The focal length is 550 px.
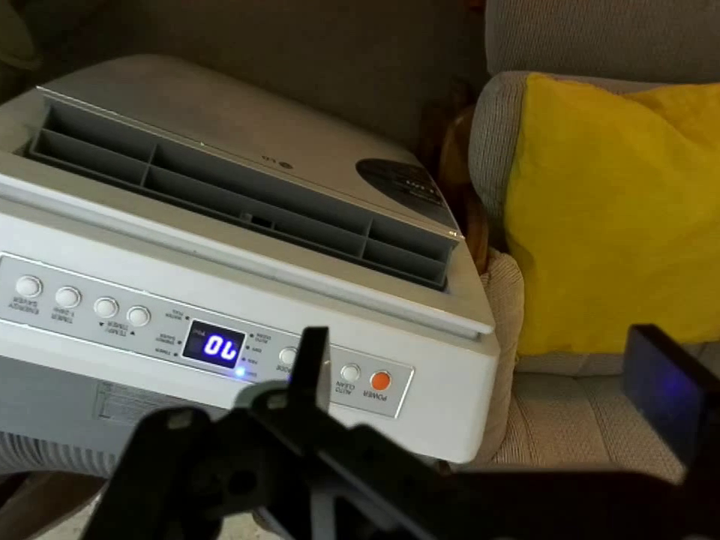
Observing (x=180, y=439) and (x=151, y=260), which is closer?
(x=180, y=439)

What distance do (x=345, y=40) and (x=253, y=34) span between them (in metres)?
0.186

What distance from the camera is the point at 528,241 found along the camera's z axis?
742 millimetres

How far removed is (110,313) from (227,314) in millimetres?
82

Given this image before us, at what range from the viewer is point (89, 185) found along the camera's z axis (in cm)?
41.5

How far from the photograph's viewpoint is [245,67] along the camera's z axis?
1.136m

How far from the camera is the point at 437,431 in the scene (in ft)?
1.554

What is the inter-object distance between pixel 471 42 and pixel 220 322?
963mm

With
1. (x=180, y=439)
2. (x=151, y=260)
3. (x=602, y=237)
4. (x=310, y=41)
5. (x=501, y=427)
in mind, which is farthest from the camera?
(x=310, y=41)

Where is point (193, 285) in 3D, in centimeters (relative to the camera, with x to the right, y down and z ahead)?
(-12.4, 1.1, 41.3)

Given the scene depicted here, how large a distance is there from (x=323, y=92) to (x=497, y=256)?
63.4 centimetres

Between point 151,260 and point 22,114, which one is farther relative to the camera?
point 22,114

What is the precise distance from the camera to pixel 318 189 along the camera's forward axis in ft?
1.608

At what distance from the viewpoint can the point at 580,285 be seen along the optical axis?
0.762 m

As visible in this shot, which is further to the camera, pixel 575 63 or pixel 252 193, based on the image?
pixel 575 63

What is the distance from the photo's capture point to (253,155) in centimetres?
56.5

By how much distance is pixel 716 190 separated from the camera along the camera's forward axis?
26.47 inches

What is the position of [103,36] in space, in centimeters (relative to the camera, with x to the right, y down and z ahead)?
(-49.8, -45.5, 109.1)

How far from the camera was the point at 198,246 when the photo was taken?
422 mm

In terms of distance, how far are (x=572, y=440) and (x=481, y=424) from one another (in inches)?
17.89

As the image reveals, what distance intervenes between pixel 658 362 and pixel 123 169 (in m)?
0.418

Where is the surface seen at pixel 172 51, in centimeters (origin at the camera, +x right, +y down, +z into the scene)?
(-37.3, -43.5, 111.0)

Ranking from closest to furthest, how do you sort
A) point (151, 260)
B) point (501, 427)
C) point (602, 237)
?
point (151, 260), point (602, 237), point (501, 427)
